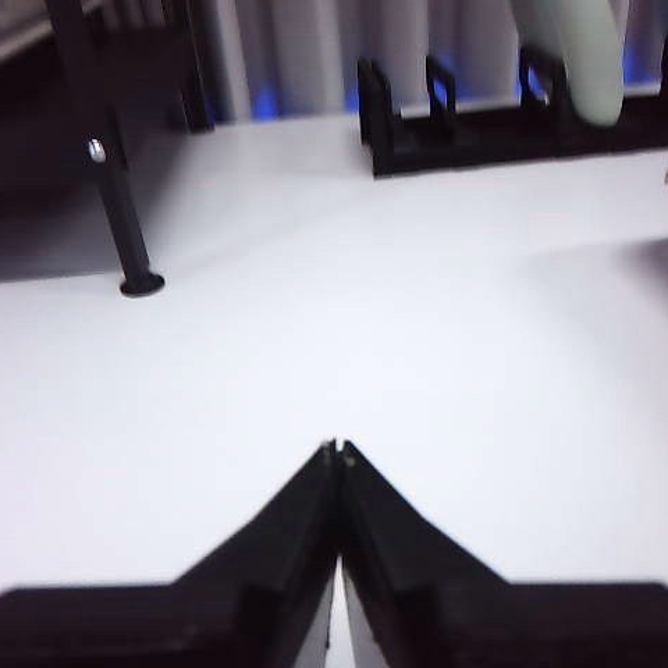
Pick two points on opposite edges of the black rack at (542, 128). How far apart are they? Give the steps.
Physical size: about 7.7 cm
Edge pixels: (561, 63), (568, 156)
Size in the image = sqrt((568 - 561)^2 + (156 - 63)^2) = 93 px
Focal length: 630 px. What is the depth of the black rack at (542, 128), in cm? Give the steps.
Depth = focal length * physical size / size in the image = 630 * 7.7 / 93 = 52.2 cm
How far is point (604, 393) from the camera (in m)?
0.30
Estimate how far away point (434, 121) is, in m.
0.62
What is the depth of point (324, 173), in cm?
58.2
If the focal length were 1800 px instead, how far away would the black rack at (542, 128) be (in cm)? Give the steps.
Depth = focal length * physical size / size in the image = 1800 * 7.7 / 93 = 149.0 cm
